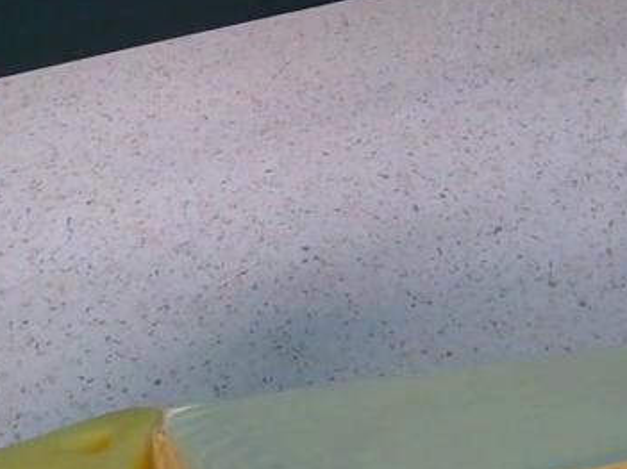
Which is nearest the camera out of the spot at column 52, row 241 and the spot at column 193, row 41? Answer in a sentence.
Pretty sure it's the spot at column 52, row 241.
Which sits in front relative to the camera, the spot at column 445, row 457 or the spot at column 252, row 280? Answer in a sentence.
It looks like the spot at column 445, row 457 is nearer.
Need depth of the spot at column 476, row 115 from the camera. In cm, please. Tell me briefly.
Around 47.7 cm.
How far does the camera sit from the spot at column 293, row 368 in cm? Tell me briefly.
33.2 cm, roughly.
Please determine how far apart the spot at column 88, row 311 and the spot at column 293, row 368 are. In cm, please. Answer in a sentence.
That's roughly 11.0 cm.
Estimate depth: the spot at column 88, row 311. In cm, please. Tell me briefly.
About 35.3 cm from the camera.
